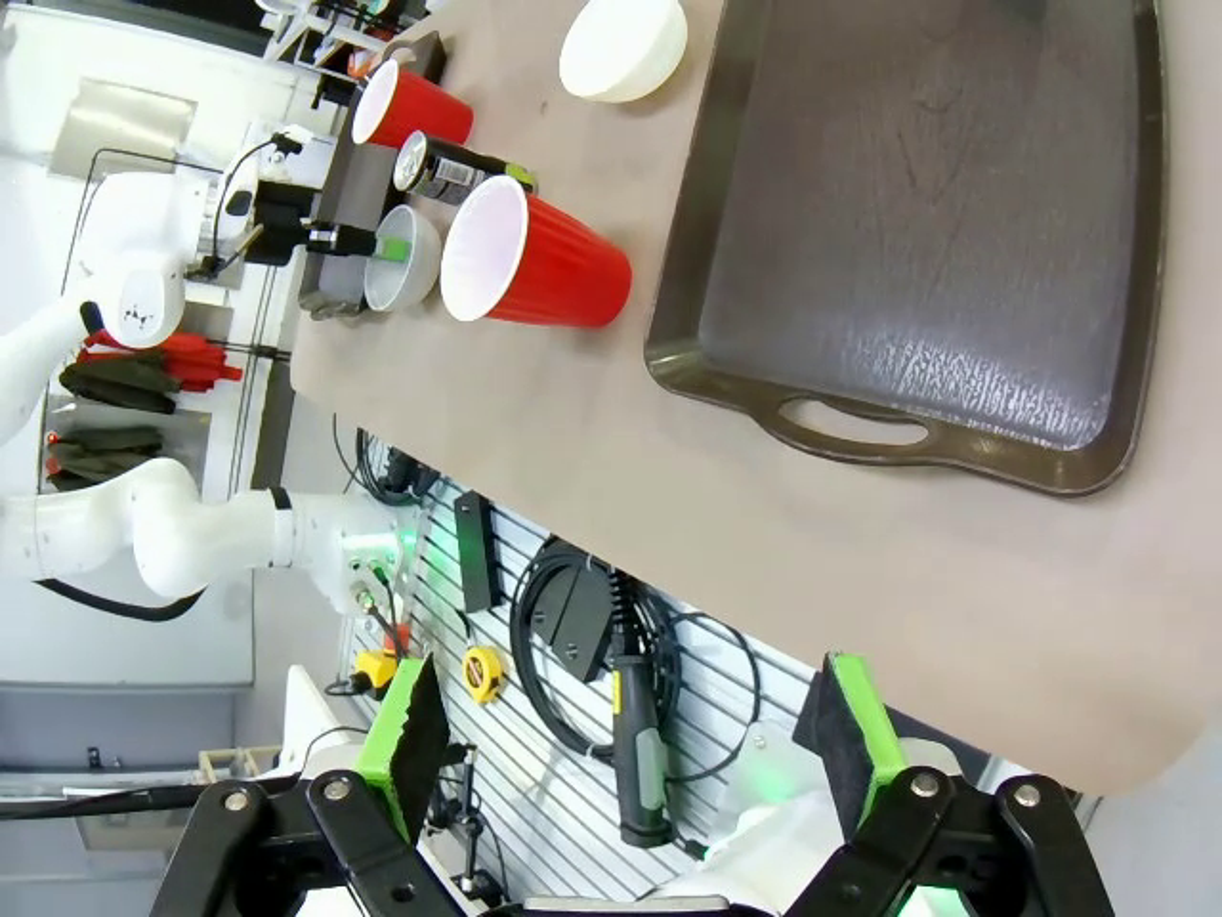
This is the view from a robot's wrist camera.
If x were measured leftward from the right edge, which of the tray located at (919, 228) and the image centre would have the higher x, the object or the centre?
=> The centre.
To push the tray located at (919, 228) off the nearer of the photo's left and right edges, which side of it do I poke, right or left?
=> Left.
